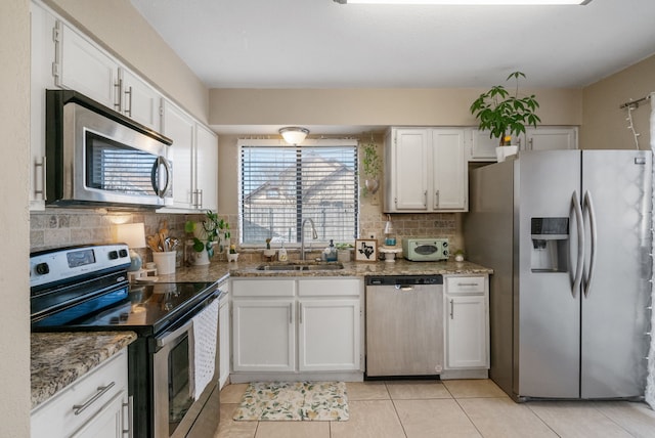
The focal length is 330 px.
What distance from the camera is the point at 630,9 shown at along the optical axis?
190 centimetres

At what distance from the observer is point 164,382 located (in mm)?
1375

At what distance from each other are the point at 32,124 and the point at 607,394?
11.7 feet

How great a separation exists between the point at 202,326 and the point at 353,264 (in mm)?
1567

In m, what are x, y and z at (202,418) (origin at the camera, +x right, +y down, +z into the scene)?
(-0.69, 1.10, 1.84)

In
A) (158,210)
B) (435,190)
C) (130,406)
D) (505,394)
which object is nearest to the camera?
(130,406)

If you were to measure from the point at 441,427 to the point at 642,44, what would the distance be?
2.92 metres

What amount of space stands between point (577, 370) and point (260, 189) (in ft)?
9.91

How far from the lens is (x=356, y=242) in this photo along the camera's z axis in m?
3.21

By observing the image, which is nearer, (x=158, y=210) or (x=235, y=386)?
(x=158, y=210)

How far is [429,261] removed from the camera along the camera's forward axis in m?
3.14

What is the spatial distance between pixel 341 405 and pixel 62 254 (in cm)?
196

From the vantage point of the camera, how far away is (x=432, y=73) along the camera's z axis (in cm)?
271

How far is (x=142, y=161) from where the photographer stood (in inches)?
67.3

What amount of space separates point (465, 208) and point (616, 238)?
108cm

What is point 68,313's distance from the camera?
1.40 meters

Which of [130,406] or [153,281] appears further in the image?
[153,281]

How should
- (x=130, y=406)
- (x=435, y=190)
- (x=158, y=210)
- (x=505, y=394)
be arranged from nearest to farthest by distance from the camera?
(x=130, y=406)
(x=158, y=210)
(x=505, y=394)
(x=435, y=190)

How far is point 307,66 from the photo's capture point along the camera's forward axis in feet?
8.45

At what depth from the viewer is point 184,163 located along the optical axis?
8.23 feet

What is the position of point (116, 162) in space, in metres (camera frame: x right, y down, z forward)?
(-0.95, -0.26, 1.50)

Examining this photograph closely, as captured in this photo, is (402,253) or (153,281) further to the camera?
(402,253)

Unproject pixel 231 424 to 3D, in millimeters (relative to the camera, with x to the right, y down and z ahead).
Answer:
(-633, 1357, 2197)
